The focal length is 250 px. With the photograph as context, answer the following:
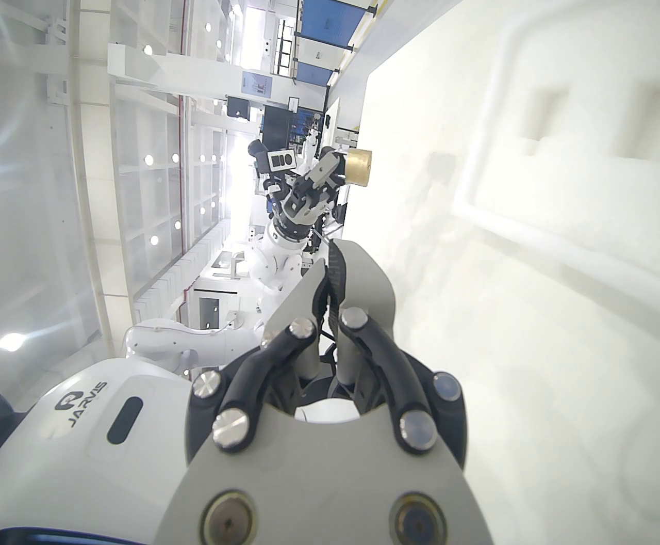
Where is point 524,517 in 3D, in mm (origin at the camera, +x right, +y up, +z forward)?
(187, -245, 209)

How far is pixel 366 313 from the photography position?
0.096 metres

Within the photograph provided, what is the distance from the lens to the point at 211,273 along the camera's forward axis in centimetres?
578.2

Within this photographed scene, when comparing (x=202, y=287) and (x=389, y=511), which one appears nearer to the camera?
(x=389, y=511)

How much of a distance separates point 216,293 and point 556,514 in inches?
243.75

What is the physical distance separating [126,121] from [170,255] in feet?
8.229

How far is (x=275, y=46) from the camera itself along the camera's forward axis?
203.11 inches

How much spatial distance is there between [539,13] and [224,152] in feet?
21.926

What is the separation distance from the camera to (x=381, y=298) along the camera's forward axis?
100mm

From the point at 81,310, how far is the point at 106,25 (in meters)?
3.579

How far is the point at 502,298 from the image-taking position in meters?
0.268

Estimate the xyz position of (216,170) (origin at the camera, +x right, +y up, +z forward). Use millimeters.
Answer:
(-2739, 2236, 5921)

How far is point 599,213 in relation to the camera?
15.5 cm

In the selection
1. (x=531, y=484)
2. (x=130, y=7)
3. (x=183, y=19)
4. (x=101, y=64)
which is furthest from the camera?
(x=183, y=19)

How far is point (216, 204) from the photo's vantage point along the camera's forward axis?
20.164 feet

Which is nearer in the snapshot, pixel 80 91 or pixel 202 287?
pixel 80 91

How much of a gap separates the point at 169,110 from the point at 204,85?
153.5cm

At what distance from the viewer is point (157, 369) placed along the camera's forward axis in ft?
1.359

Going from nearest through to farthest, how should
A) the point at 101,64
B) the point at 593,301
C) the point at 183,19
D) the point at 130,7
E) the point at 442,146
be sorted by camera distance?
the point at 593,301
the point at 442,146
the point at 101,64
the point at 130,7
the point at 183,19

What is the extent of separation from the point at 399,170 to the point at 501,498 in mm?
543

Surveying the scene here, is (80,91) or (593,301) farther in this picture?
(80,91)

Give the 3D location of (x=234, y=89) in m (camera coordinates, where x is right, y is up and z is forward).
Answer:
(-1.398, 2.545, 3.510)

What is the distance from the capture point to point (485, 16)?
302mm
